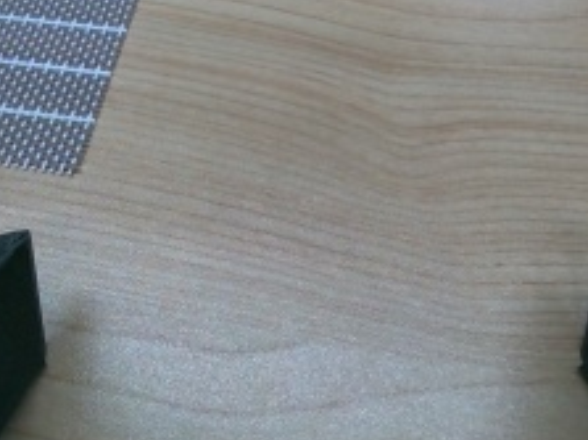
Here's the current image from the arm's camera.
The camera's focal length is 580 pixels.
(1) What is the distance between the spot at (494,54) and the spot at (238,43), measured point to point? In centimetres, please. Answer in a sentence.
Solution: That's roughly 5.7 cm.
(2) How far off is the spot at (72,119) from whoever took this picture? In centimetres, please. Answer in a sentence.
Solution: It's 11.6 cm away.
(3) Not the pixel distance, the real one: how far is the spot at (544,417) from the spot at (80,230)? In centimetres, please. Tell me briefly.
Solution: approx 8.7 cm
(4) Tell me: the spot at (80,230) or the spot at (494,54), which is nearer the camera? Answer in a sentence.
Solution: The spot at (80,230) is nearer.
(5) Order the spot at (544,417) and the spot at (238,43) by distance to the camera: which is closest? Answer in a sentence.
Solution: The spot at (544,417) is closer to the camera.
(6) How far is the spot at (80,227) from the spot at (72,119)? In centimetres, please. Tell me briefly.
Solution: approx 2.5 cm
(7) distance camera the spot at (80,227)
In centimetres, please. Tell me briefly.
Solution: Depth: 10.6 cm.
